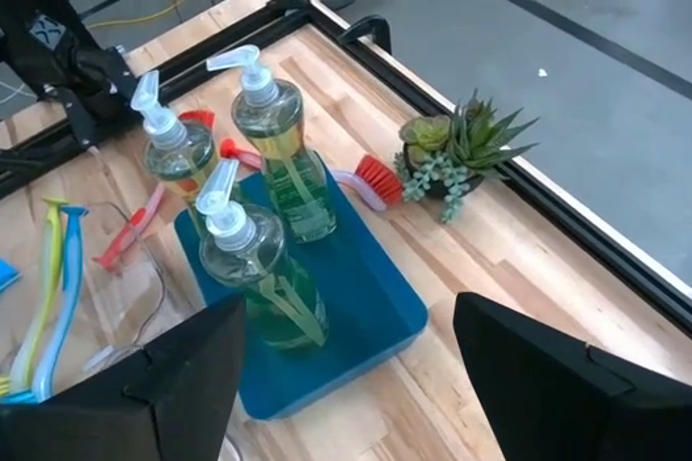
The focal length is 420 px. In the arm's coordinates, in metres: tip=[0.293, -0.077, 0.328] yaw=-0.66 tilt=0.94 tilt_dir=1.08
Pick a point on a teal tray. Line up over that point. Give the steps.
Teal tray: at (395, 321)
Spot straight below the gripper: (412, 443)
Gap right in the image: about -0.005 m
Gap up in the image: about 0.117 m
Image right, in the arm's axes = (cos(yaw), sin(yaw)) = (cos(-0.66), sin(-0.66)) = (0.790, -0.613)
Image up, in the arm's axes = (-sin(yaw), cos(yaw)) = (0.613, 0.790)
Move = gap right * image right + gap up * image up = -0.005 * (0.790, -0.613) + 0.117 * (0.613, 0.790) = (0.068, 0.095) m
Target = tip + move = (0.293, -0.077) + (0.068, 0.095) = (0.361, 0.018) m
Length of the move = sqrt(0.068^2 + 0.095^2) = 0.117 m
Lined up to begin with (within 0.02 m)? 0.117 >= 0.02, so no
